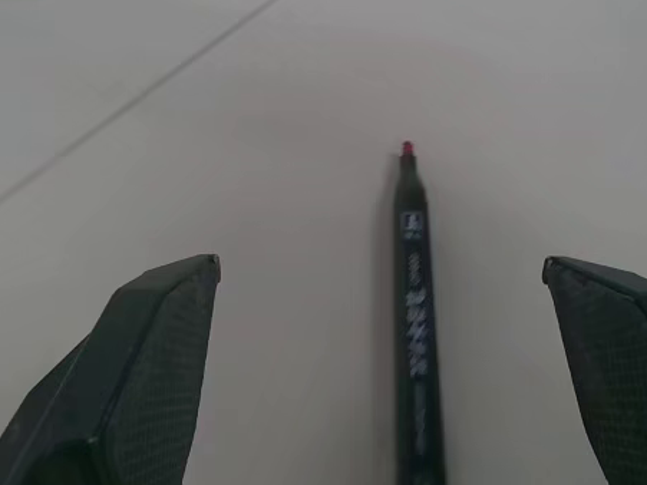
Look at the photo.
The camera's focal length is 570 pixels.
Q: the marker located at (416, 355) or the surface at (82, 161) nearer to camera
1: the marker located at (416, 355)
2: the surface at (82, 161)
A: 1
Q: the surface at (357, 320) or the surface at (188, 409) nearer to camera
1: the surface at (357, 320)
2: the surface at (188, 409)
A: 2
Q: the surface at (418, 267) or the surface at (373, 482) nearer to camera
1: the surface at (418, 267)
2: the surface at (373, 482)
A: 2
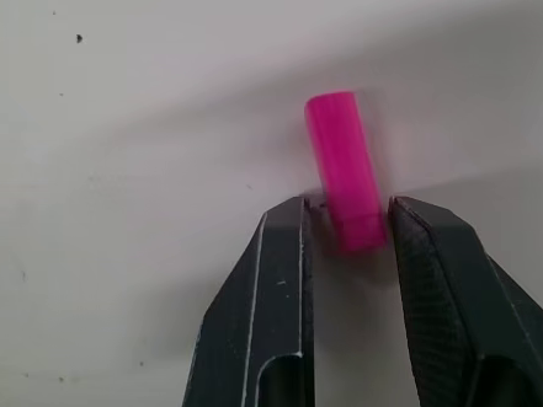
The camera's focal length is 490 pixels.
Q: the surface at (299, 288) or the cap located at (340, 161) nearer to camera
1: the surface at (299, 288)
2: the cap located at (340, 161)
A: 1
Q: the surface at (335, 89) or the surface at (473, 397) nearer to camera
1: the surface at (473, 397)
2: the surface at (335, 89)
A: 1
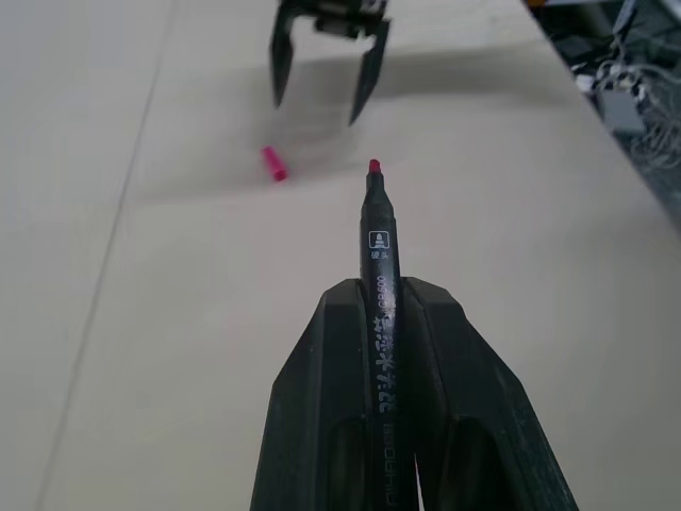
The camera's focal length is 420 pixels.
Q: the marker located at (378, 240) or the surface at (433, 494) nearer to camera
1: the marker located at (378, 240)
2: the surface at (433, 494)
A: 2
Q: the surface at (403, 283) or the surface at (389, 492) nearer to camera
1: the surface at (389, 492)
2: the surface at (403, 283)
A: 1
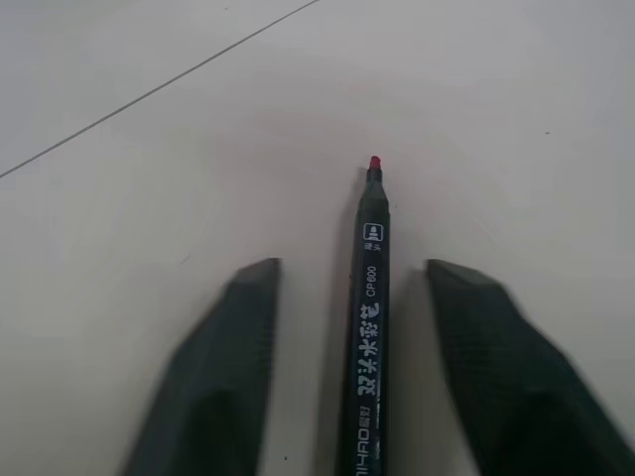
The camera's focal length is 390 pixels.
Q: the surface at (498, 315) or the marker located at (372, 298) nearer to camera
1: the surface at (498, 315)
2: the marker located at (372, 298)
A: 1
